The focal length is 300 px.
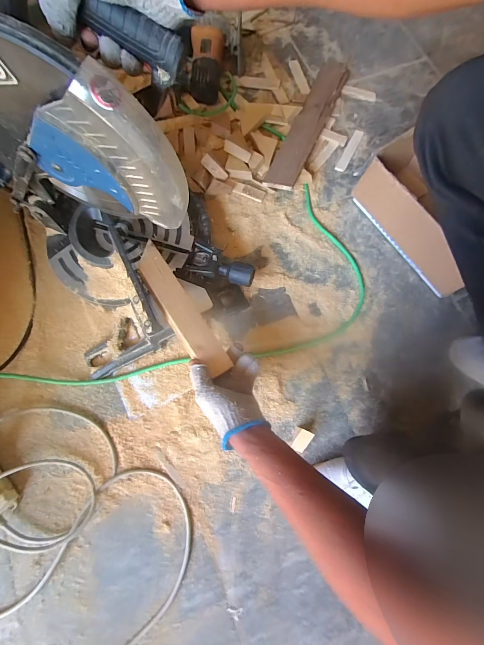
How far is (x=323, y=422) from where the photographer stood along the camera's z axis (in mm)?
542

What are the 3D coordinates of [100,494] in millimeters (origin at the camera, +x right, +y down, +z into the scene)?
(-236, 286, 501)

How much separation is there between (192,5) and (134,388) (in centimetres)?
51.6

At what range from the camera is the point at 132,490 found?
0.51 meters

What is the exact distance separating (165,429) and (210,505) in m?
0.15

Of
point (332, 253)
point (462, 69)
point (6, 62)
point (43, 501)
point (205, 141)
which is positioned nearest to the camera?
point (6, 62)

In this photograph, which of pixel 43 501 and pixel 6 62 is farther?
pixel 43 501

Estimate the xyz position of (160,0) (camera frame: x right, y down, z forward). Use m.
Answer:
(-0.070, -0.278, 0.260)

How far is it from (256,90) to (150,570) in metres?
1.01

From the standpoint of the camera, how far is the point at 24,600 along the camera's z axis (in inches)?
18.08

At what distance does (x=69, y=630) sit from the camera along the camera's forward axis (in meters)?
0.46

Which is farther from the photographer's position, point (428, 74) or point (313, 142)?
point (428, 74)

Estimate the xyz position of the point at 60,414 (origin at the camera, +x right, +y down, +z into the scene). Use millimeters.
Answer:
(-323, 165, 537)

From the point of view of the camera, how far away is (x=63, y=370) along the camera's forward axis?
0.56m

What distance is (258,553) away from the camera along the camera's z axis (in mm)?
493

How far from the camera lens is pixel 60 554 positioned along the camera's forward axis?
0.47m

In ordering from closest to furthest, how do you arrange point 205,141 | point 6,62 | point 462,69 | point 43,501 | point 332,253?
point 6,62, point 462,69, point 43,501, point 332,253, point 205,141

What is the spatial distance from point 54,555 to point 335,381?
0.54 meters

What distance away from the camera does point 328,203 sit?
656 millimetres

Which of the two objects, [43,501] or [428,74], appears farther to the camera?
[428,74]

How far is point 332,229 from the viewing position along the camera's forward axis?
0.64 metres

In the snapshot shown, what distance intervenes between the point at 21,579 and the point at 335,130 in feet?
3.43

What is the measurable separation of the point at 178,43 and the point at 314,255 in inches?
16.49
